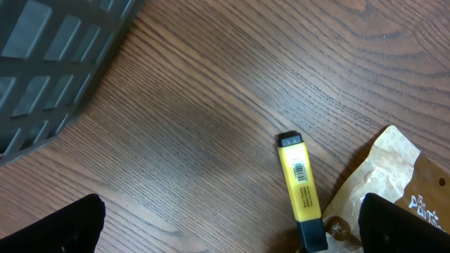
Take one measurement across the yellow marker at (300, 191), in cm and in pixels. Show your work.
Physical size ≈ 2.5 cm
Edges: (289, 195), (315, 188)
Size in pixels = √((315 - 289)² + (195 - 188)²) = 27 px
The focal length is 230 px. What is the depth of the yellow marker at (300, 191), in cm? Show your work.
Depth = focal length · physical size / size in pixels = 230 · 2.5 / 27 = 21.3 cm
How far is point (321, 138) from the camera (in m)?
0.22
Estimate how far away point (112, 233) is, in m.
0.25
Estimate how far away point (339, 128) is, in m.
0.22
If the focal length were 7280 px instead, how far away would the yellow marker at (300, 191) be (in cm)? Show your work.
Depth = focal length · physical size / size in pixels = 7280 · 2.5 / 27 = 674.1 cm
